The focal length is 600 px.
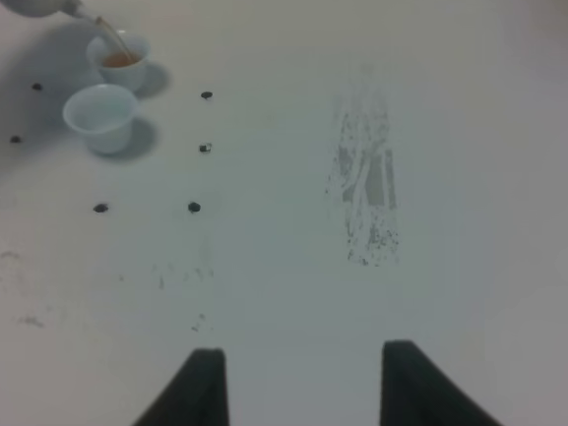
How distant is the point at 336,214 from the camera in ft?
1.553

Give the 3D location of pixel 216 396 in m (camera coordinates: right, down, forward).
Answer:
(-0.011, 0.031, 0.101)

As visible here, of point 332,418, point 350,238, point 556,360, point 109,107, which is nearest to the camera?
point 332,418

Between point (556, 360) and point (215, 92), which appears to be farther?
point (215, 92)

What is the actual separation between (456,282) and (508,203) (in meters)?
0.093

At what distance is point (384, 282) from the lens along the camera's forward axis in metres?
0.434

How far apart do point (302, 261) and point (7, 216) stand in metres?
0.233

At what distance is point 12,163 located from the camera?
1.654ft

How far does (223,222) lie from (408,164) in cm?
16.4

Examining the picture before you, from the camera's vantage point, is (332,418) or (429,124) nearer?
(332,418)

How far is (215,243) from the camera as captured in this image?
454mm

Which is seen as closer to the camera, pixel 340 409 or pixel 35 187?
pixel 340 409

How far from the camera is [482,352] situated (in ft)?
1.311

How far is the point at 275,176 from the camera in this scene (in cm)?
49.8

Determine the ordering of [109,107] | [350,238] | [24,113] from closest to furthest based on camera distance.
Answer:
[350,238], [109,107], [24,113]

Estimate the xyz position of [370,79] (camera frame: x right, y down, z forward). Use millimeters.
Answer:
(83, -128, 579)

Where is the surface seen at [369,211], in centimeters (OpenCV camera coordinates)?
(6.8, -0.2, 47.6)

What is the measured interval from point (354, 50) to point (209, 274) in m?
0.297

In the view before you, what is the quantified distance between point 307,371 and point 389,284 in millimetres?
90

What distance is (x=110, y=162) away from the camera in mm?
506

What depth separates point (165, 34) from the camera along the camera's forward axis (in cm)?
62.0

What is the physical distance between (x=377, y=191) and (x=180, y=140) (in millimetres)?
176

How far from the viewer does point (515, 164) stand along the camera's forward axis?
509 mm
